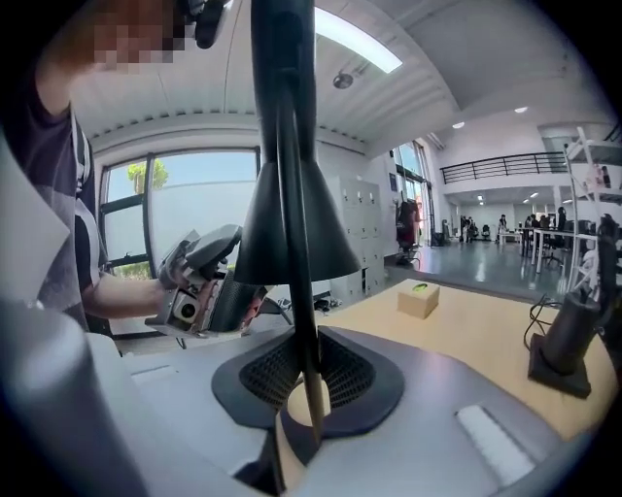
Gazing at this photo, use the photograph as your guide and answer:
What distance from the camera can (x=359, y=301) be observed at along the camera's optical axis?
7.224ft

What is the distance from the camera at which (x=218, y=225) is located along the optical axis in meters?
1.898

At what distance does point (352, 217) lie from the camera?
1.996 metres

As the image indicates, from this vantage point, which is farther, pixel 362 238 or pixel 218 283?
pixel 362 238

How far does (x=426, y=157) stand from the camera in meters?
4.577

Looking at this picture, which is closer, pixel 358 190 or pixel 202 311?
pixel 202 311

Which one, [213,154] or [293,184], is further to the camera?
[213,154]

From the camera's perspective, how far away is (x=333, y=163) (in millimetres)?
2314

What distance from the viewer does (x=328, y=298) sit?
2.425 metres

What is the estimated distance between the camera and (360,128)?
2.024 m

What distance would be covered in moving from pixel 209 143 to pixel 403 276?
153.15 inches

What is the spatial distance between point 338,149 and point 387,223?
184.9 centimetres

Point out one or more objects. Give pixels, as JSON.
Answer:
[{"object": "stem", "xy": [296, 320]}]

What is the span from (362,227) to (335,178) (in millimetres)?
815

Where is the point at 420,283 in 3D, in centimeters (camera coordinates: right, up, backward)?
(47.6, -14.0, -54.8)

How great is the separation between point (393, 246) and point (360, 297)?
1.746 metres

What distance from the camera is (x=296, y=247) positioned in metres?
0.085

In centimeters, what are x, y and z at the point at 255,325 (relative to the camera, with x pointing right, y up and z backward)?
(-44.5, -59.0, -106.2)
